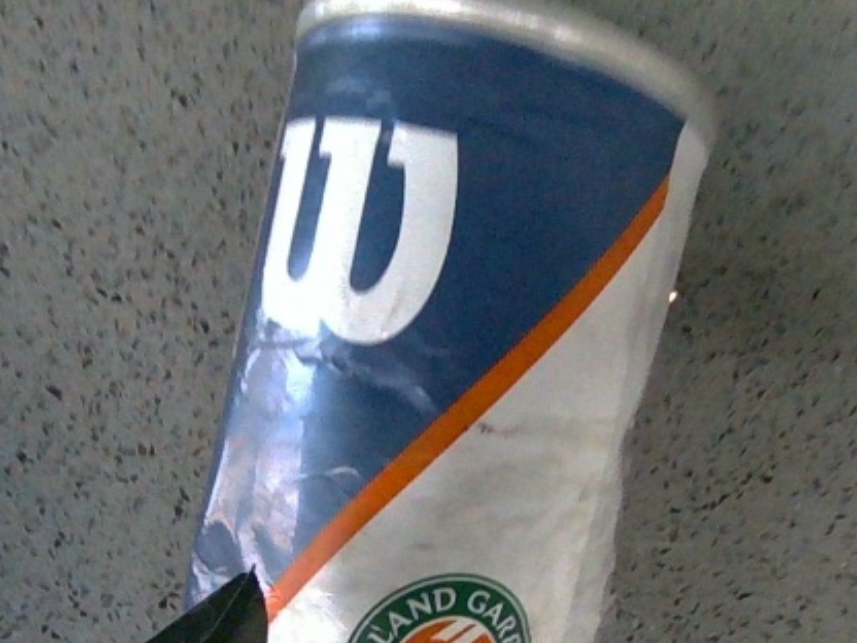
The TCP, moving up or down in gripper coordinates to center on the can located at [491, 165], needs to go 4.4 cm up.
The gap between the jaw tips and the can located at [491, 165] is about 5.9 cm.
